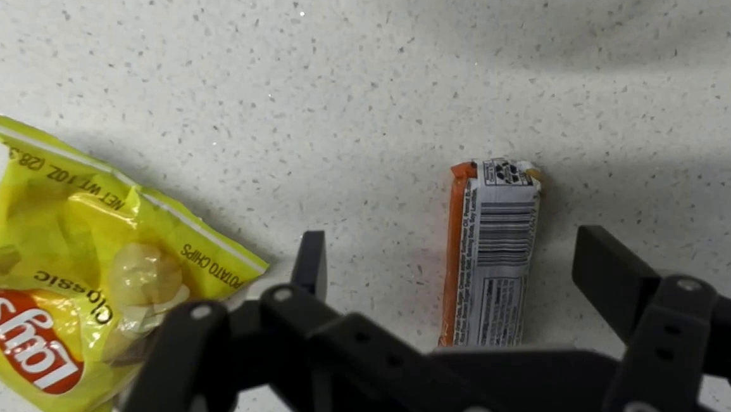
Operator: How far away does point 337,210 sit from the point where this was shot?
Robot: 23.8 centimetres
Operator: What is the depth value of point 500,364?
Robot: 9.1 centimetres
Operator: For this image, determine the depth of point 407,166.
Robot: 23.0 centimetres
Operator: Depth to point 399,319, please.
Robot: 26.2 centimetres
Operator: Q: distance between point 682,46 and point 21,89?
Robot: 30.8 centimetres
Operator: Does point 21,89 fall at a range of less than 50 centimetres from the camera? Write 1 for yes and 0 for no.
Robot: 1
